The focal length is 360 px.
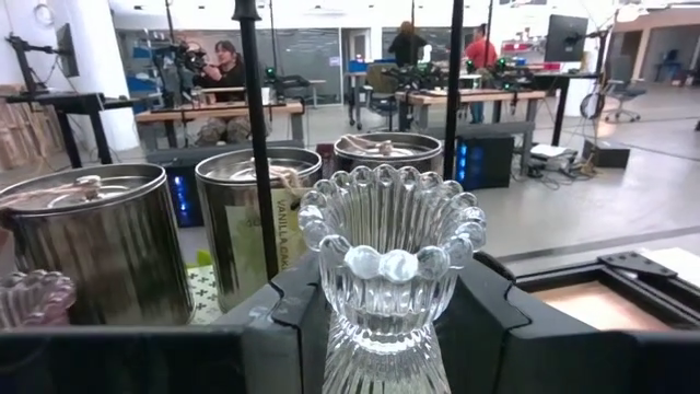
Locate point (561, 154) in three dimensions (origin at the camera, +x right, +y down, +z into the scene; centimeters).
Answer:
(208.3, -45.5, 350.5)

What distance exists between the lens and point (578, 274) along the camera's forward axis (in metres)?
0.459

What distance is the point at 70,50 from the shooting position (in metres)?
2.336

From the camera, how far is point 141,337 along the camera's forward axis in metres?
0.035

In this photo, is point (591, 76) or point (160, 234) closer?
point (160, 234)

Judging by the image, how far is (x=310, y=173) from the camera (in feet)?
0.656

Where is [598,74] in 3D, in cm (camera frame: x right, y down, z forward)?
(236.7, -120.6, 336.7)

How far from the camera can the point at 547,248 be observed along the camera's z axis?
215.6 centimetres

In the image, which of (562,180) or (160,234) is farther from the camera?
(562,180)

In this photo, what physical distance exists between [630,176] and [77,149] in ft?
15.666

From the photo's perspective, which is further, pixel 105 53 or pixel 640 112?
pixel 640 112

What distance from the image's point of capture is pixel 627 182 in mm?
3157

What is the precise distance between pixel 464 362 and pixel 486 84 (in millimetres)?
3600

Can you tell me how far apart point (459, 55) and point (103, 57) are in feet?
11.565

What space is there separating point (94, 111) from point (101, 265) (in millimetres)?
2839

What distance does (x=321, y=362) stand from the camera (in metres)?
0.073

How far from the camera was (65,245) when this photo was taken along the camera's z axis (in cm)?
15.9
